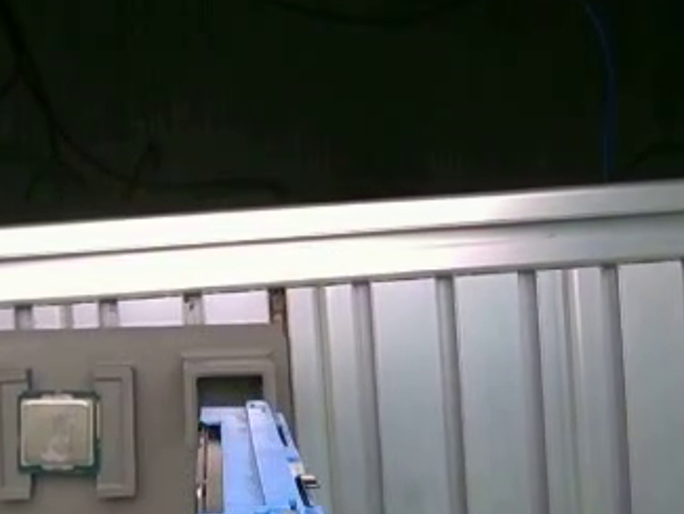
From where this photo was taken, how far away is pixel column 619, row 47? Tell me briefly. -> I'd say 133.7cm.
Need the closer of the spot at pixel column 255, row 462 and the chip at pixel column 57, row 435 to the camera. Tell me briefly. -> The spot at pixel column 255, row 462 is closer.
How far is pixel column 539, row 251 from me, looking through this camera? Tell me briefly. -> It's 41.7cm away.
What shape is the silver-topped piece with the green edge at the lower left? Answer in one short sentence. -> It is roughly square.
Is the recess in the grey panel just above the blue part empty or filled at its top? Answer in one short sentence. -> The top of the recess looks empty.
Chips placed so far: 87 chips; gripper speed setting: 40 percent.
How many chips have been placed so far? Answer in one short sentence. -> So far, 87 chips have been placed.
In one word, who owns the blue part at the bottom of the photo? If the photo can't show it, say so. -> Unknown
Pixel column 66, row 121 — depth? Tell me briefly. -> Estimated at 118.7cm.
